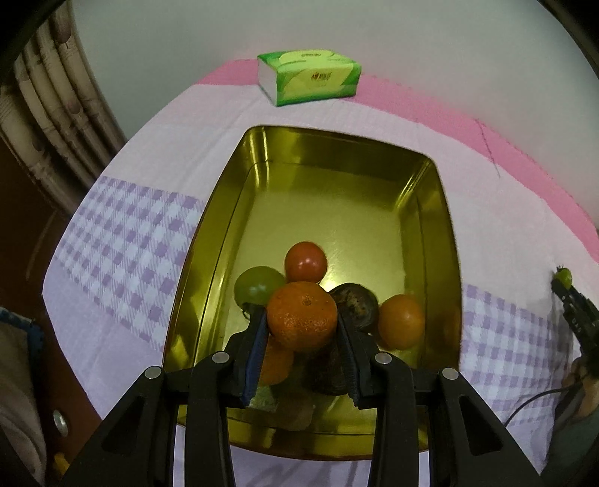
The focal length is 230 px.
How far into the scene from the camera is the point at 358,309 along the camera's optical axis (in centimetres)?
13.7

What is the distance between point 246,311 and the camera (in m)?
0.14

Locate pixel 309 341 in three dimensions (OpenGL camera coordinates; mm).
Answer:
(4, -41, -100)

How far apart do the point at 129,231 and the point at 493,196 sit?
443 mm

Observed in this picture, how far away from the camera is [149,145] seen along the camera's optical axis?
24.0 centimetres

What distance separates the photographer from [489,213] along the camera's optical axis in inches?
8.33

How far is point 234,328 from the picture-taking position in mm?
153

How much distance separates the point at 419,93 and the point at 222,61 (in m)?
0.45

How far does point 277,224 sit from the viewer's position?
189 mm

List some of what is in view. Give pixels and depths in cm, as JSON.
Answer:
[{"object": "orange mandarin", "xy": [301, 317], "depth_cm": 10.1}, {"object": "gold tin tray", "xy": [431, 195], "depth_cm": 17.4}, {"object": "dark fruit", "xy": [355, 304], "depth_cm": 13.7}, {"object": "green fruit", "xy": [257, 283], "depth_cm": 13.8}, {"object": "red tomato", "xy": [305, 261], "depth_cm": 15.0}, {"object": "green tissue pack", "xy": [309, 76], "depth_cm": 23.8}]

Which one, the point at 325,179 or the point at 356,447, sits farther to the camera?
the point at 325,179

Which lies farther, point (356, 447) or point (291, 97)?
point (291, 97)

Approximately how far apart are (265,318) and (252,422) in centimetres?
8.7

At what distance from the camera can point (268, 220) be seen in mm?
190

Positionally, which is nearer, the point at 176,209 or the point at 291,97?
the point at 176,209

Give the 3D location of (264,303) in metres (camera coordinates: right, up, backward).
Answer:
(-0.022, -0.030, -0.136)

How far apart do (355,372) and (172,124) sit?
1.175ft

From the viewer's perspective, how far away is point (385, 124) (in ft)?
0.87
